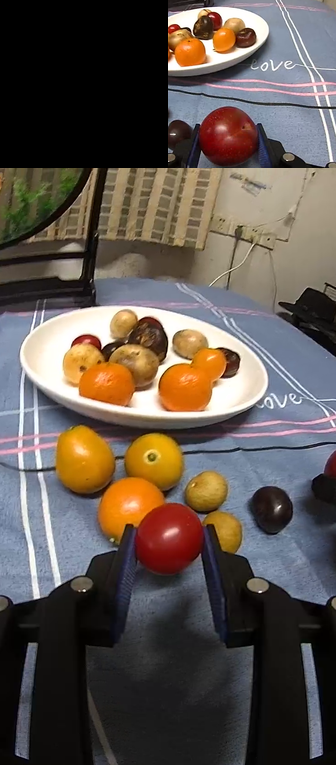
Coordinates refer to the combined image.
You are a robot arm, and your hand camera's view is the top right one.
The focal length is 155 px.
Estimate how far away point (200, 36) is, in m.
0.275
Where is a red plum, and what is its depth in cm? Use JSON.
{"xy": [228, 136], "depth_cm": 8.8}
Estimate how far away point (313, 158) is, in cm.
12.2
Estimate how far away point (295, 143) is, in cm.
13.5
